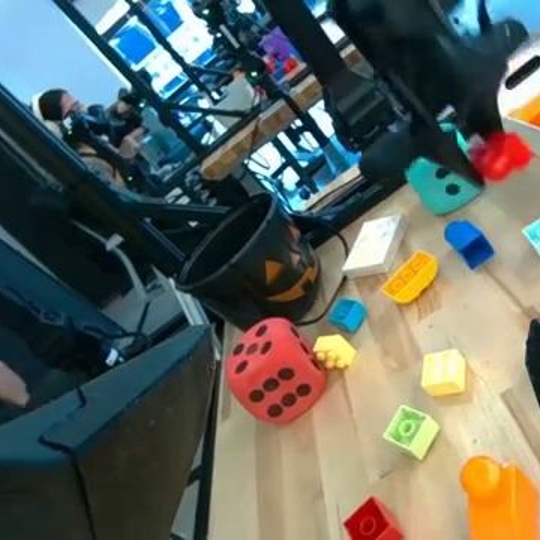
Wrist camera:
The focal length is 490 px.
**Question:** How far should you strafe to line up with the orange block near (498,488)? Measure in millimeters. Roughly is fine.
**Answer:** 89 to the right

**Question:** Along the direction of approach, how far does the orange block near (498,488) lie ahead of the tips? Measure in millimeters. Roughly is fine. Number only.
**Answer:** 135

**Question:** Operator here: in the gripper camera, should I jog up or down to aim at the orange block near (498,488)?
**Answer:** down

